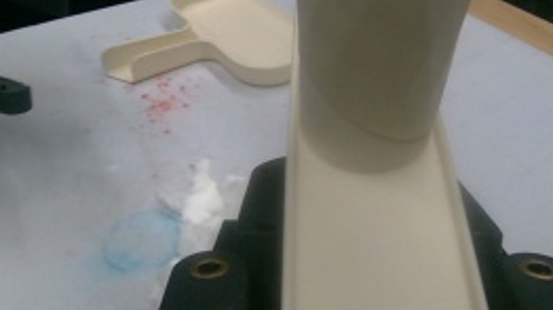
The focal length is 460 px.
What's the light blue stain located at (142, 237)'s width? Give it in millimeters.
42 mm.
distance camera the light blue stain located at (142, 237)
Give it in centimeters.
27.0 cm.
